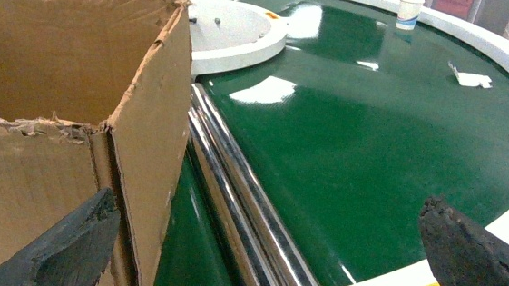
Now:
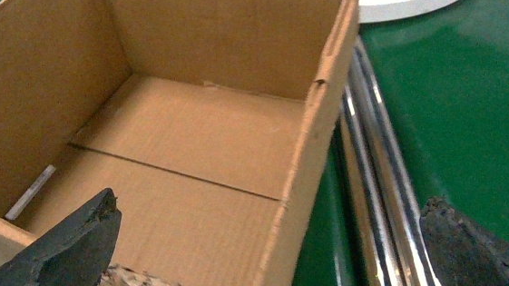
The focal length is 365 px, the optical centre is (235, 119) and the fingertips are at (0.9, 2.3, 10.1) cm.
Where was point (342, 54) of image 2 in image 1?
[176, 33]
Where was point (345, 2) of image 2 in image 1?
[175, 13]
